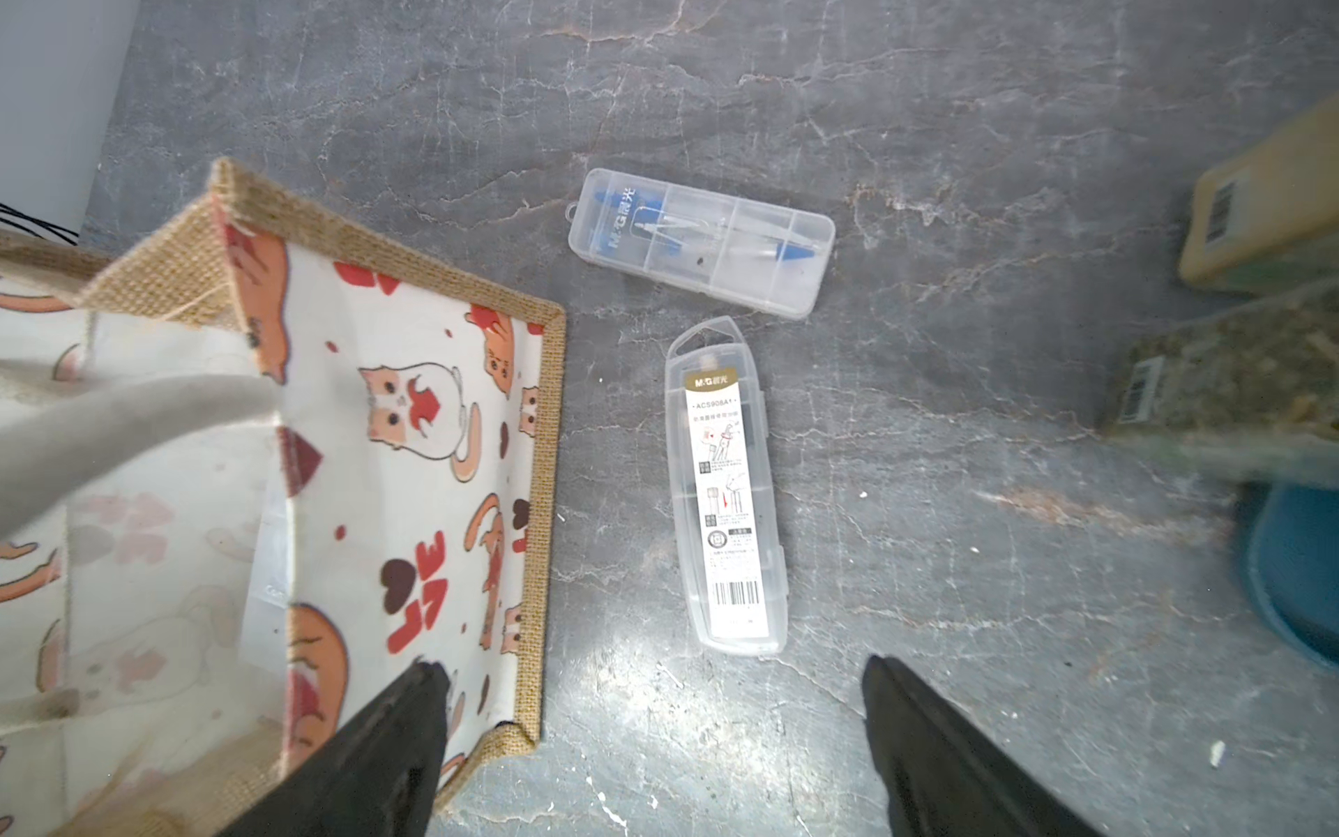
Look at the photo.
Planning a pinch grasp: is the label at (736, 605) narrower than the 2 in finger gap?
Yes
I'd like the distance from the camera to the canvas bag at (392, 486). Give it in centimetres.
Looks like 15.7 cm.
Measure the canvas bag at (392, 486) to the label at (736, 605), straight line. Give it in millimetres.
Best guess: 144 mm.
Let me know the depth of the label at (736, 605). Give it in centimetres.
I'd say 20.6 cm.
